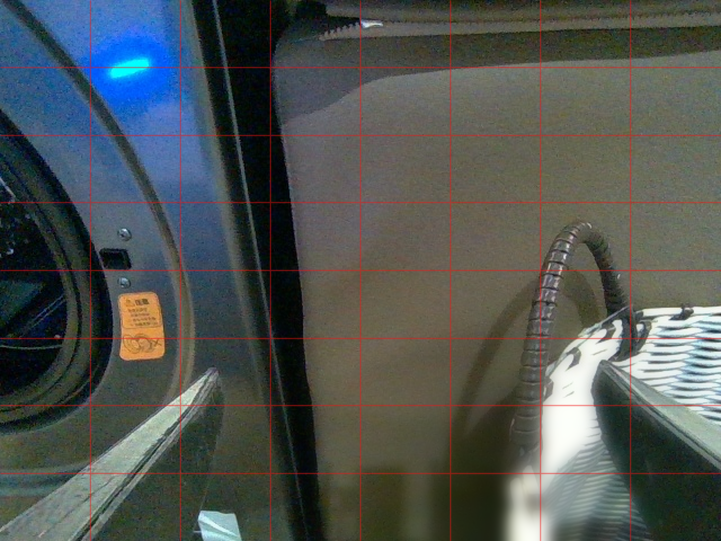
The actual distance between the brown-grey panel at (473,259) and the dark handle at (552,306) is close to 4.5 in.
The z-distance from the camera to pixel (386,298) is 12.9 in.
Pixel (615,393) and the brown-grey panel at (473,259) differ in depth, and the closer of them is pixel (615,393).
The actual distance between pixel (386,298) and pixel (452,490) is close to 9.1 in.
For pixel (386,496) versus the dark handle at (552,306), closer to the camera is the dark handle at (552,306).
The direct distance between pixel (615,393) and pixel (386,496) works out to 16.0 in.
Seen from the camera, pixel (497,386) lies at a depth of 14.3 in.
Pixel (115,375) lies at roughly 14.6 in from the camera.
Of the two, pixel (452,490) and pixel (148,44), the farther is pixel (452,490).
